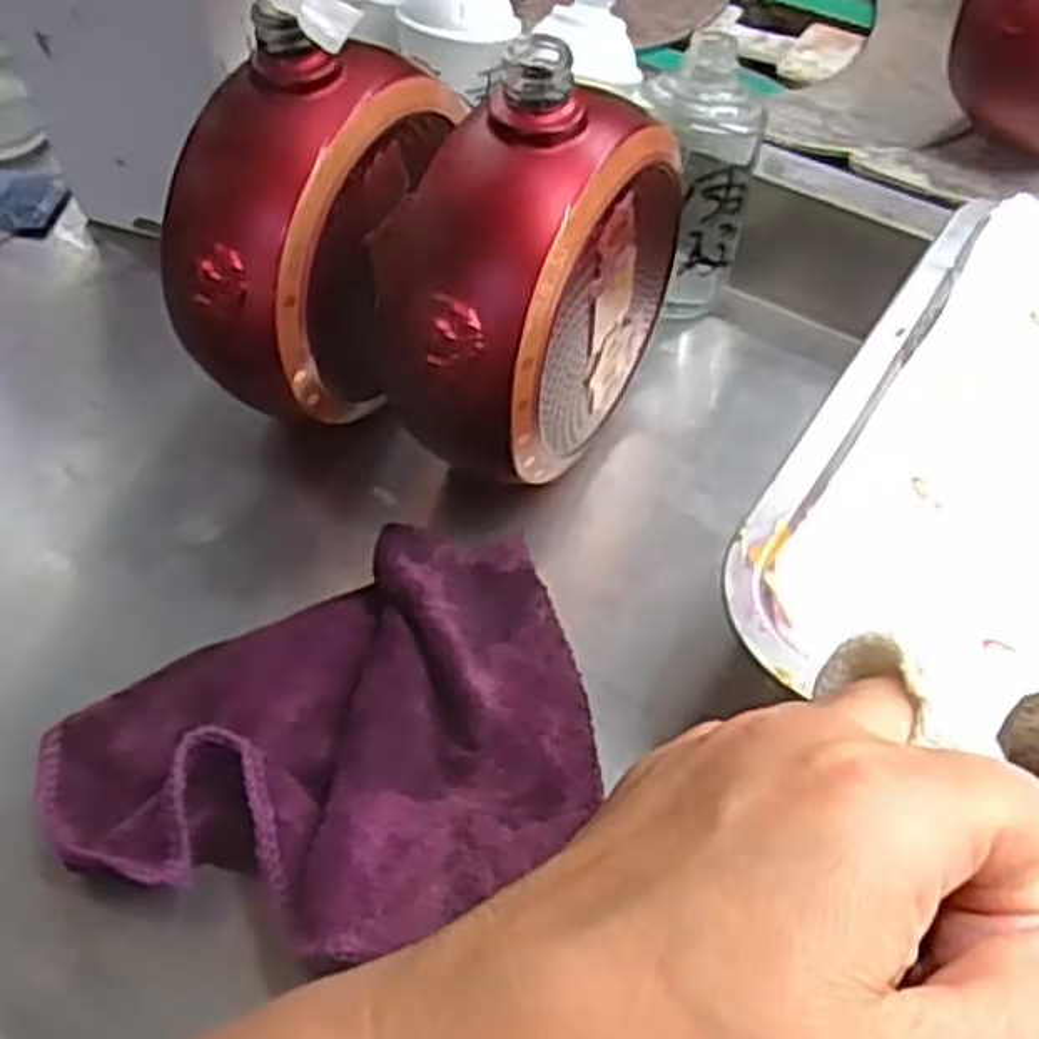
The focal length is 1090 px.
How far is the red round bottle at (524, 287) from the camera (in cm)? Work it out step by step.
Edge pixels: (654, 116), (418, 441)
True span ≈ 14.3 cm
Span in the image = √((654 - 418)² + (441 - 116)²) = 402 px
Depth = focal length · true span / span in the image = 1090 · 14.3 / 402 = 38.8 cm
